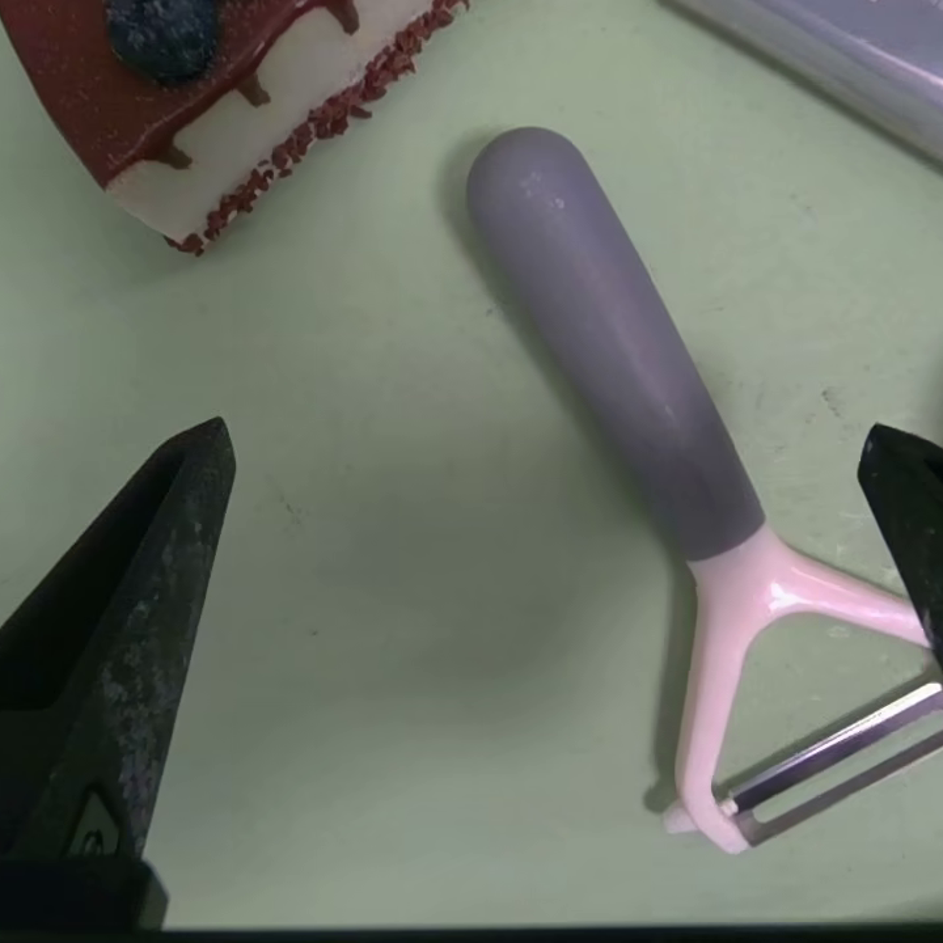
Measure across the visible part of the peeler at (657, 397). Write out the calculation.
True span: about 14.5 cm
Edges: (547, 129), (827, 807)
Apparent span = sqrt((827 - 547)^2 + (807 - 129)^2) = 734 px
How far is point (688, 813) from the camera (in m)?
0.17
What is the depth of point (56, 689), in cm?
7.8
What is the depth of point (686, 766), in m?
0.17
